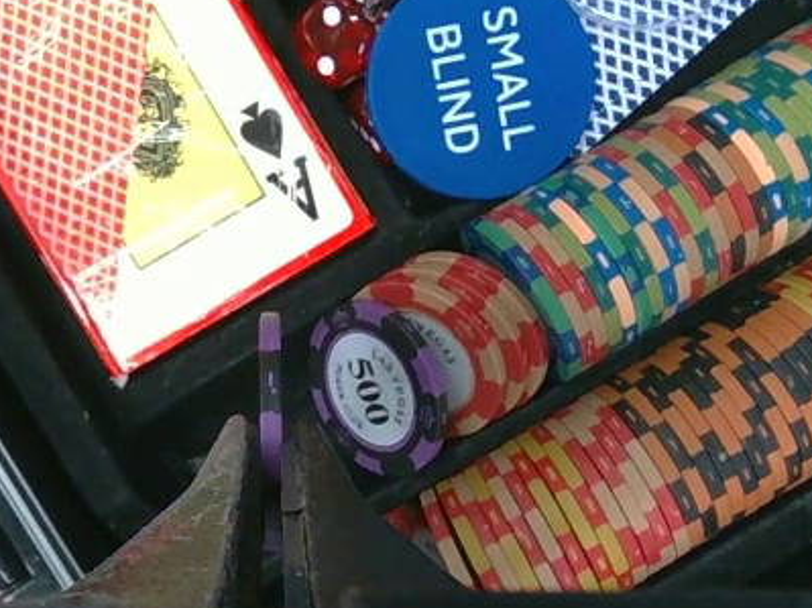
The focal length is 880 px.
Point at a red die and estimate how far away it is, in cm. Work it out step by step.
Location: (332, 33)
Edges: (303, 59), (369, 19)
Apparent size = sqrt((369 - 303)^2 + (59 - 19)^2) = 77 px
True size ≈ 1.7 cm
Distance from the camera = focal length * true size / apparent size = 880 * 1.7 / 77 = 19.4 cm
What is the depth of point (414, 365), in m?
0.180
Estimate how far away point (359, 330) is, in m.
0.189
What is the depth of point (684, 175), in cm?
17.3
